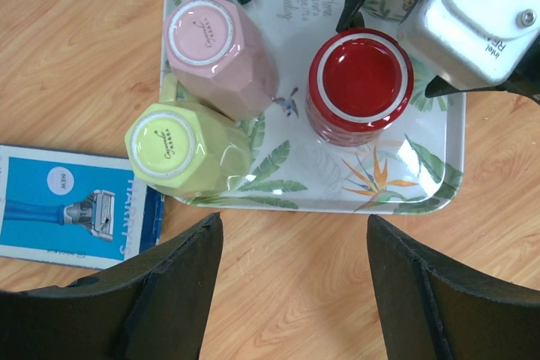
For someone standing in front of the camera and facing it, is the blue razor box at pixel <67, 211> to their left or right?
Right.
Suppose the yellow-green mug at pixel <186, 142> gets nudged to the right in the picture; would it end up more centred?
Yes.
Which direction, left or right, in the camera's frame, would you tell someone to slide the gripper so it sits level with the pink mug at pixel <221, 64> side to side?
Left.
